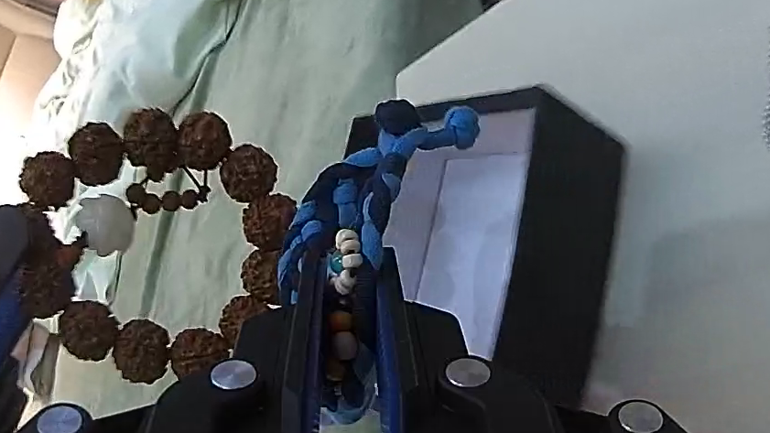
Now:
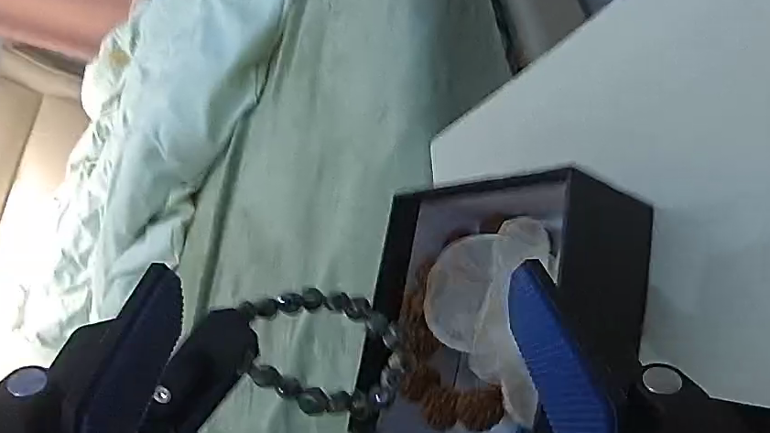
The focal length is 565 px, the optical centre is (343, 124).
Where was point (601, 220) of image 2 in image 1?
[568, 147]
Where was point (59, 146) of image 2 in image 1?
[29, 84]
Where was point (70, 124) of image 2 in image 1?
[42, 64]
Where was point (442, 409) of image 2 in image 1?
hidden
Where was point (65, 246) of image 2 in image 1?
hidden
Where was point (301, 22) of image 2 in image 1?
out of view
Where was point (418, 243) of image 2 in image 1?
hidden
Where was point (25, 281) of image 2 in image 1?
out of view
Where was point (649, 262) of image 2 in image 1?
[617, 201]
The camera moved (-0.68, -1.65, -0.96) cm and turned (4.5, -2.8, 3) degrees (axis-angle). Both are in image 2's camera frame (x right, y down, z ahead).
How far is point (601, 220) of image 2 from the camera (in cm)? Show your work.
Same point in image 1: (568, 147)
Lens distortion: too large to triangulate
Depth by eye: about 18.3 cm
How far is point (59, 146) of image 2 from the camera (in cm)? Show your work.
Same point in image 1: (29, 84)
Lens distortion: too large to triangulate
Depth by eye: about 223.3 cm
